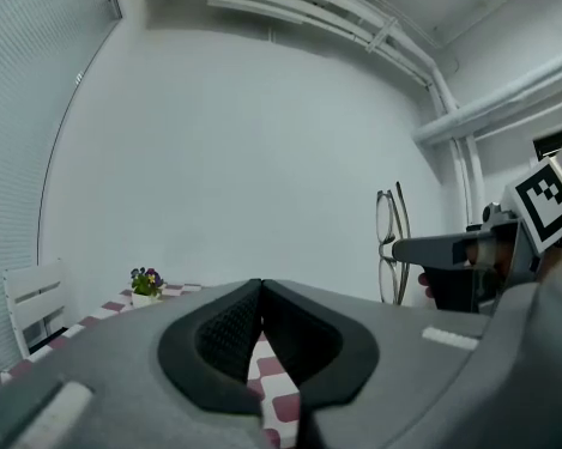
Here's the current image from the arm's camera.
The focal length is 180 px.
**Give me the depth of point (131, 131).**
0.736 meters.

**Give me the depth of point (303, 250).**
1.109 meters.

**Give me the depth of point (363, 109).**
1.338 meters.

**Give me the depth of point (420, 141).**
1.635 meters.

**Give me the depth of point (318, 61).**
1.191 meters.

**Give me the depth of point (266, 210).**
1.027 meters.

